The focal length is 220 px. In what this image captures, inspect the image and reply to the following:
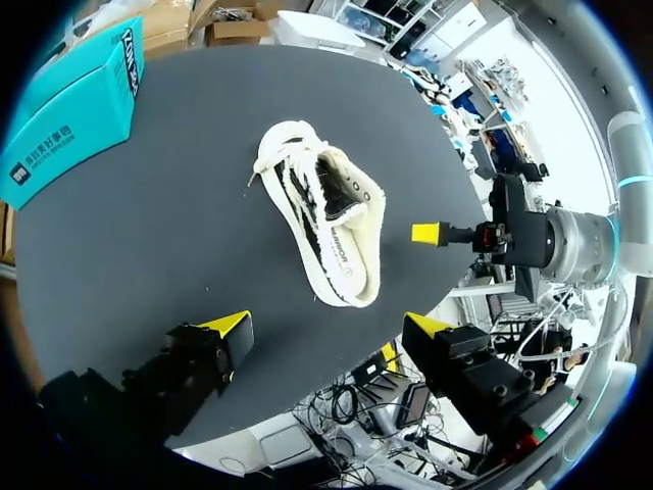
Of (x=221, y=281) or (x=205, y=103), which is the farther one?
(x=205, y=103)

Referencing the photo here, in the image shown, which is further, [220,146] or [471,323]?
[471,323]

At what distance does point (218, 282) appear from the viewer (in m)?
0.223

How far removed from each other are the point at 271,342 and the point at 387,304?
0.593 feet

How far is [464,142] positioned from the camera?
1.078m

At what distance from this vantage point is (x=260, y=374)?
8.47 inches

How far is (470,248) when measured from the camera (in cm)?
47.1

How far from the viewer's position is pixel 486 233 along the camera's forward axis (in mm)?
191

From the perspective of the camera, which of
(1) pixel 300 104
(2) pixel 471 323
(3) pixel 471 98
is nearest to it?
(1) pixel 300 104

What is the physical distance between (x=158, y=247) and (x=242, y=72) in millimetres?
355

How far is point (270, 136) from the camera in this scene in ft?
0.832

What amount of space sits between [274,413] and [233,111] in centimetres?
44.5

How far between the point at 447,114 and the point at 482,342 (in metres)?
1.458

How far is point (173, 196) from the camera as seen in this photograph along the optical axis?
0.714 ft

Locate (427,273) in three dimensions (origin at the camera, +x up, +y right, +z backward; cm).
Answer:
(-6.2, 18.4, -37.1)

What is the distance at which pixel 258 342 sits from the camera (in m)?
0.225

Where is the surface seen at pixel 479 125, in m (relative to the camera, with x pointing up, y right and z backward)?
(0.790, 1.035, -1.059)

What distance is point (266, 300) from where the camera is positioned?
0.243m

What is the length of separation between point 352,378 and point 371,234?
978mm

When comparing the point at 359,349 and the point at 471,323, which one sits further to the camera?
the point at 471,323

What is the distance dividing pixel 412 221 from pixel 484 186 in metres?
2.881

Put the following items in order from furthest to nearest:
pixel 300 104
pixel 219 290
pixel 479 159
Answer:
1. pixel 479 159
2. pixel 300 104
3. pixel 219 290

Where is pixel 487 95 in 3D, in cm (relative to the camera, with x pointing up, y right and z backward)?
(269.2, 295.5, -249.5)
